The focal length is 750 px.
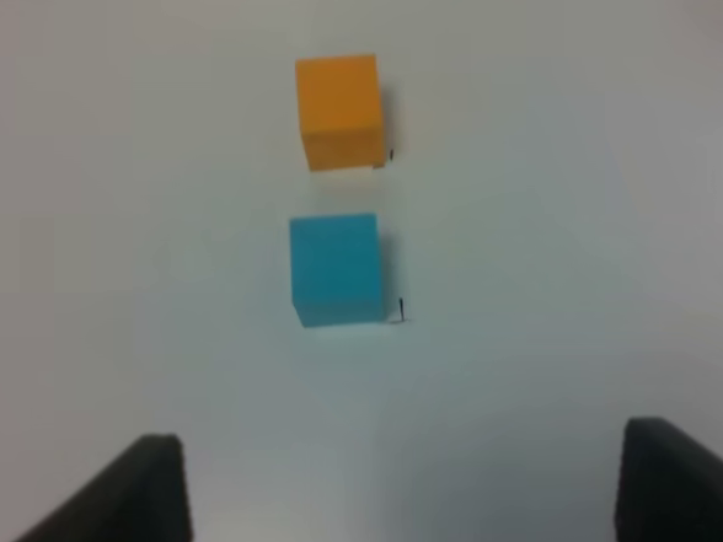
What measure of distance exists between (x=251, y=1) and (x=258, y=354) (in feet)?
0.687

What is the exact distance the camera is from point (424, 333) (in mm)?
365

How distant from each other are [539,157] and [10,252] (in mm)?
278

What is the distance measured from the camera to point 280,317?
1.219ft

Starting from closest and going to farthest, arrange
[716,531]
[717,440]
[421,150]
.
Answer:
1. [716,531]
2. [717,440]
3. [421,150]

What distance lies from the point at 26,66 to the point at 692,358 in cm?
38.5

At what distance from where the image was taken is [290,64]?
42.2 centimetres

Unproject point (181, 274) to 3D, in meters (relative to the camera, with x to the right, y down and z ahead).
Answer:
(-0.091, 0.002, 0.382)

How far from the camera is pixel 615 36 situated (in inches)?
16.43

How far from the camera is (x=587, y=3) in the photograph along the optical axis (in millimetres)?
426

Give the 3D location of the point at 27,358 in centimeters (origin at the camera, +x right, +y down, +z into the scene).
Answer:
(-16.2, 4.3, 37.0)

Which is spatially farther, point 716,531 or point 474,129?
point 474,129

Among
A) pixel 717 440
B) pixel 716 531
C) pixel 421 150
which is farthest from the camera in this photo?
pixel 421 150

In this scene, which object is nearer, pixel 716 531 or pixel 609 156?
pixel 716 531

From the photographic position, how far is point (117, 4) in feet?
1.445

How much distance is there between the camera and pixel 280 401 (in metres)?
0.357

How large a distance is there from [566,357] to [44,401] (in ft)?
0.818

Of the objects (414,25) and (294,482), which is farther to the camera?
(414,25)

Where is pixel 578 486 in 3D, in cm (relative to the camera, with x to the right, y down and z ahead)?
(9.7, 9.7, 33.7)

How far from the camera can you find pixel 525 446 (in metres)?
0.344

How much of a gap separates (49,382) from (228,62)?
0.642 ft

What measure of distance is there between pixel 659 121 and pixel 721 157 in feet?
0.119

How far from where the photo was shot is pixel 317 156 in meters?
0.384
